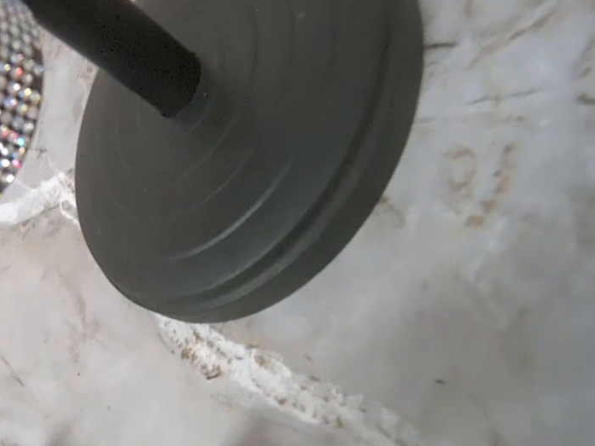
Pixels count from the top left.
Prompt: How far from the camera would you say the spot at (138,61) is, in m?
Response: about 0.139 meters

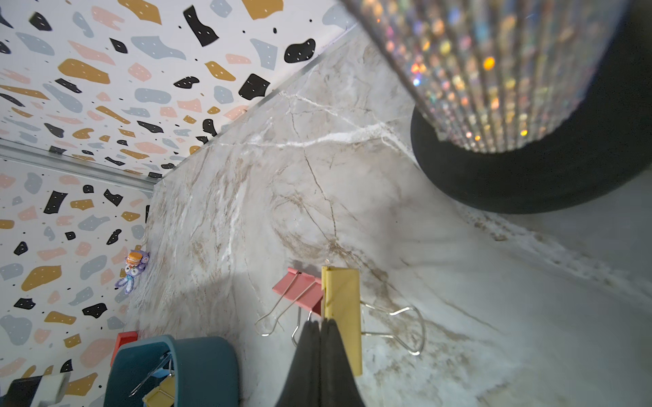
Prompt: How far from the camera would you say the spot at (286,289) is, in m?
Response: about 0.196 meters

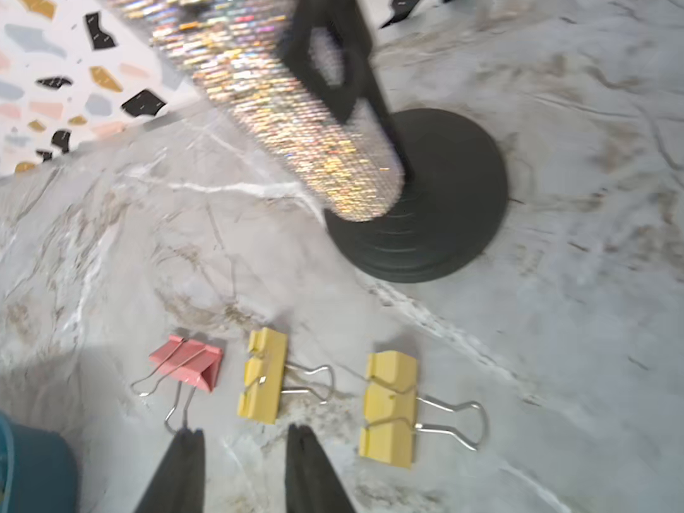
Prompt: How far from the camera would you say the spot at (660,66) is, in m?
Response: about 0.271 meters

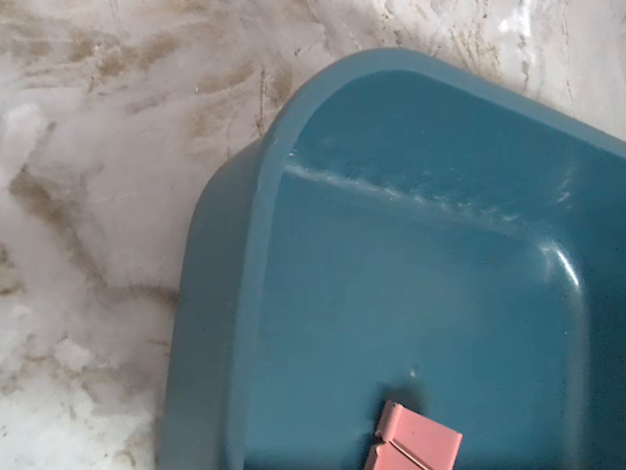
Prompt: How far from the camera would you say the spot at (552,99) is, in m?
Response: about 0.303 meters

